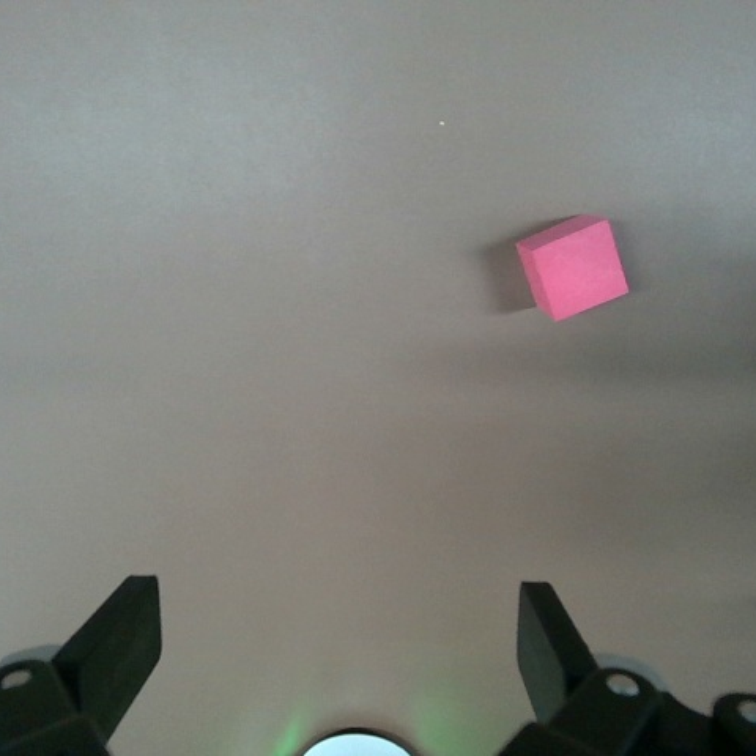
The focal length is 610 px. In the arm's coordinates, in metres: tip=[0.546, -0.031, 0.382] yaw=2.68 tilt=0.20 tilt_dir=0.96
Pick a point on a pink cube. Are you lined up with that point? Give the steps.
Pink cube: at (572, 268)
Spot straight below the gripper: (378, 331)
Gap right in the picture ~ 0.149 m
Gap up in the picture ~ 0.058 m
Picture right, in the arm's axes = (cos(yaw), sin(yaw)) = (cos(2.68), sin(2.68)) = (-0.895, 0.445)
Picture up, in the arm's axes = (-sin(yaw), cos(yaw)) = (-0.445, -0.895)
Move = gap right * picture right + gap up * picture up = 0.149 * (-0.895, 0.445) + 0.058 * (-0.445, -0.895) = (-0.159, 0.014) m
Goal = tip + move = (0.546, -0.031) + (-0.159, 0.014) = (0.387, -0.017) m
Distance to move = sqrt((-0.159)**2 + 0.014**2) = 0.160 m
Lined up (within 0.02 m)? 0.160 >= 0.02, so no
